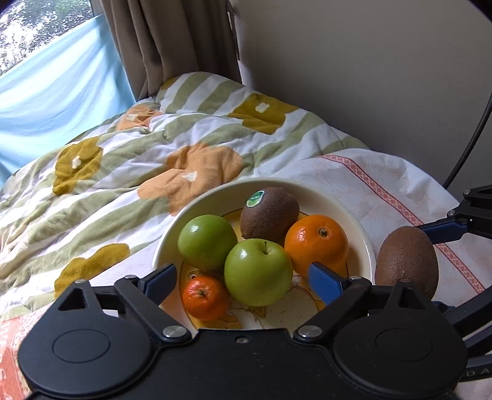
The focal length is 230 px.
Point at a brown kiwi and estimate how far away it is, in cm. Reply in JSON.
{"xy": [269, 213], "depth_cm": 21.0}
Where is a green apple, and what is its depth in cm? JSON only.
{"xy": [257, 267], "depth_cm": 16.5}
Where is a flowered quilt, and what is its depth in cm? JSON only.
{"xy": [103, 196], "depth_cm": 57.6}
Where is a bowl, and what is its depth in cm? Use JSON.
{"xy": [226, 200], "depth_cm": 25.2}
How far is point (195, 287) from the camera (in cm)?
17.8
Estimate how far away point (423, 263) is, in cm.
10.6
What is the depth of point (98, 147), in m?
0.649
